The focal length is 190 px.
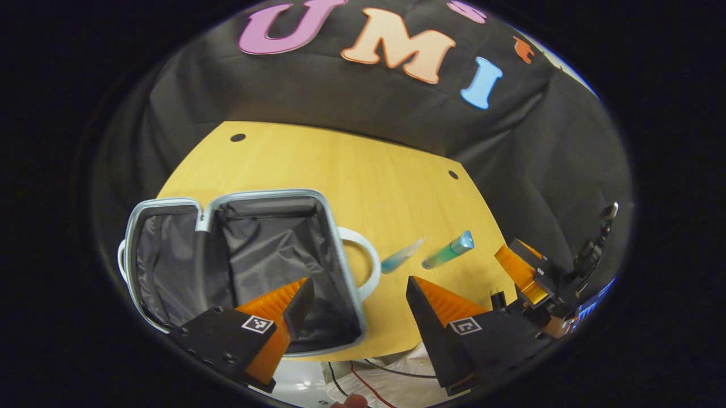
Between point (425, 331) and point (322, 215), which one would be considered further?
point (322, 215)

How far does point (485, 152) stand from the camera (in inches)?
28.23

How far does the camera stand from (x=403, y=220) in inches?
18.02

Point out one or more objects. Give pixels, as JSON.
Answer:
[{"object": "open suitcase", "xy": [171, 267]}]

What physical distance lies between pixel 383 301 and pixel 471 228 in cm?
41.7

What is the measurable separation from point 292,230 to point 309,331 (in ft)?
0.722

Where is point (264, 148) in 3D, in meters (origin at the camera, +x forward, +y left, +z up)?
(0.473, 0.301, 0.204)

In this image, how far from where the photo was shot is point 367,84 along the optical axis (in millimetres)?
468

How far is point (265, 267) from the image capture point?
0.277 m

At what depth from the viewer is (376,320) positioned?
0.284 meters

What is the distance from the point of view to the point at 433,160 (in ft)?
2.404

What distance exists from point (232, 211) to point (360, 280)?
0.941ft

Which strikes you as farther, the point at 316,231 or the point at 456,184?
the point at 456,184

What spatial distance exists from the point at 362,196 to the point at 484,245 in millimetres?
452

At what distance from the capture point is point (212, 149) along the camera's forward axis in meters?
0.411

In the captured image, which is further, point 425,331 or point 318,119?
point 318,119

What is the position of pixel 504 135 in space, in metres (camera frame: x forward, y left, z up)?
(0.614, -0.689, 0.394)

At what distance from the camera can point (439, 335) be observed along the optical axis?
6.4cm
